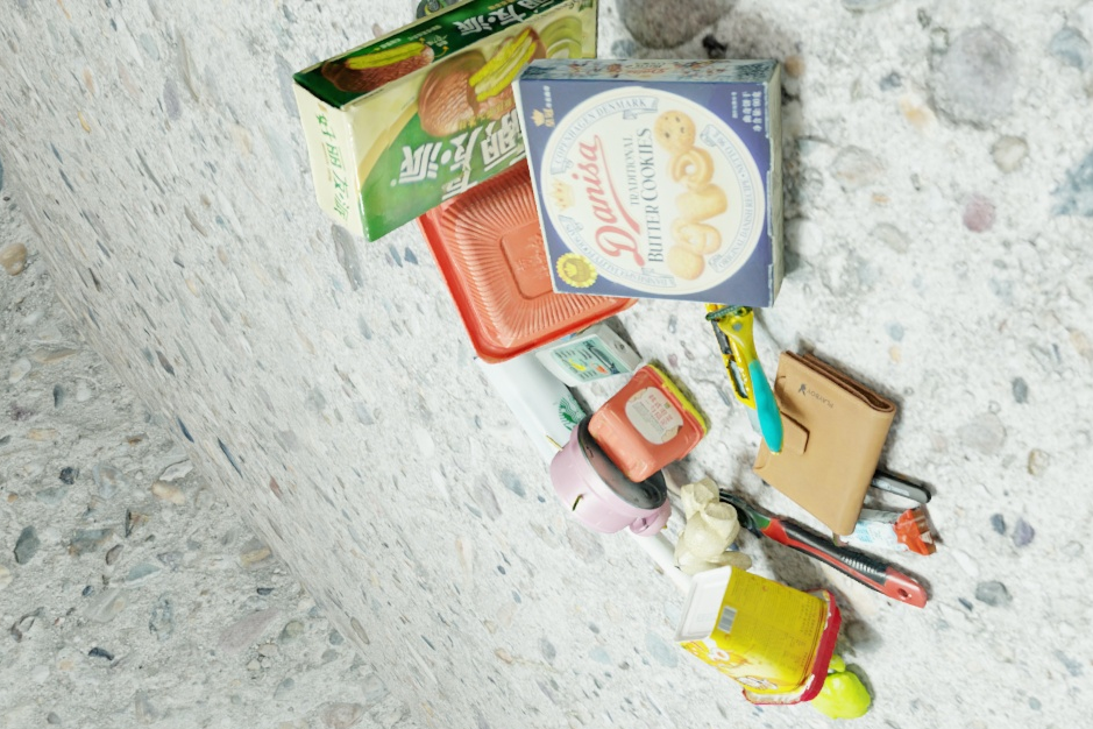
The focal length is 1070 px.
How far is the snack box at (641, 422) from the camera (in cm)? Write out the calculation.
Edges: (679, 387), (608, 458)
Real size ≈ 9.6 cm
Size in the image = √((679 − 608)² + (458 − 387)²) = 100 px
Depth = focal length × real size / size in the image = 1070 × 9.6 / 100 = 102.7 cm
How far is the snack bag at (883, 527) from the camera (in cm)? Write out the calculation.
Edges: (841, 537), (935, 552)
Real size ≈ 8.0 cm
Size in the image = √((935 − 841)² + (552 − 537)²) = 95 px
Depth = focal length × real size / size in the image = 1070 × 8.0 / 95 = 90.1 cm
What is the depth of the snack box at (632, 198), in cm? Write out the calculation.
Edges: (532, 183), (783, 183)
Real size ≈ 18.3 cm
Size in the image = 783 − 532 = 251 px
Depth = focal length × real size / size in the image = 1070 × 18.3 / 251 = 78.0 cm
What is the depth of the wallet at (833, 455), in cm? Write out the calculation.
Edges: (845, 373), (796, 504)
Real size ≈ 11.4 cm
Size in the image = √((845 − 796)² + (504 − 373)²) = 140 px
Depth = focal length × real size / size in the image = 1070 × 11.4 / 140 = 87.1 cm
